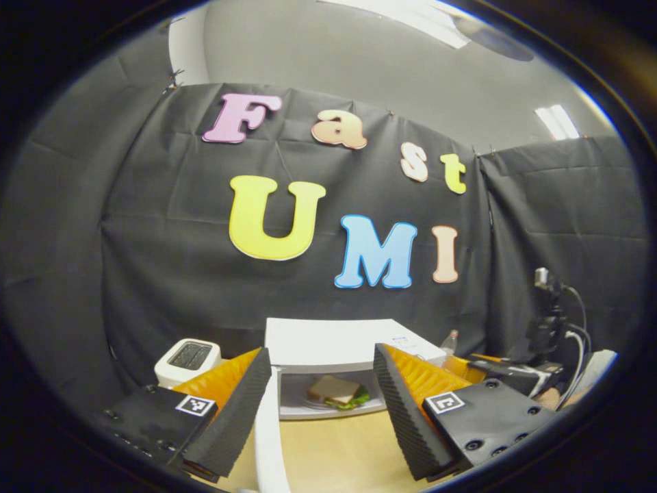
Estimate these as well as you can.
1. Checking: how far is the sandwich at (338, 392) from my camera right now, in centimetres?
The sandwich at (338, 392) has a depth from the camera of 47.7cm.
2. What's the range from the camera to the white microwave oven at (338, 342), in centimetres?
From where the picture was taken, the white microwave oven at (338, 342) is about 48.8cm away.
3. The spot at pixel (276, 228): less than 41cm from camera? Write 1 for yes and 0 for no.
0
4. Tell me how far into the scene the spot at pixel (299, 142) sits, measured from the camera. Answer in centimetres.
The depth of the spot at pixel (299, 142) is 82.1cm.
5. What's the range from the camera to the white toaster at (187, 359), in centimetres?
The white toaster at (187, 359) has a depth from the camera of 39.5cm.
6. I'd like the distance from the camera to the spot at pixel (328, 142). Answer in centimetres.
The estimated depth of the spot at pixel (328, 142) from the camera is 86.0cm.
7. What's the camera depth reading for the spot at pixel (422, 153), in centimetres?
The spot at pixel (422, 153) has a depth from the camera of 102.3cm.
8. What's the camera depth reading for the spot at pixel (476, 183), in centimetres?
The spot at pixel (476, 183) has a depth from the camera of 112.0cm.
